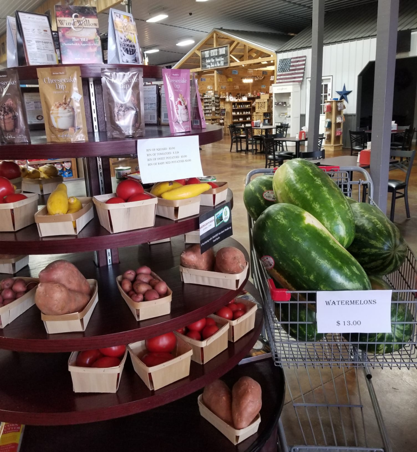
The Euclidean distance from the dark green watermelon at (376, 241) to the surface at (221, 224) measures 50 centimetres.
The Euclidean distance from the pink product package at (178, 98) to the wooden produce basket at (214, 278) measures 56 centimetres.
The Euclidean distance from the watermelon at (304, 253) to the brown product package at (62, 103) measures 80 centimetres.
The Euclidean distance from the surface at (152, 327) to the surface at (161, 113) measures 86 centimetres.
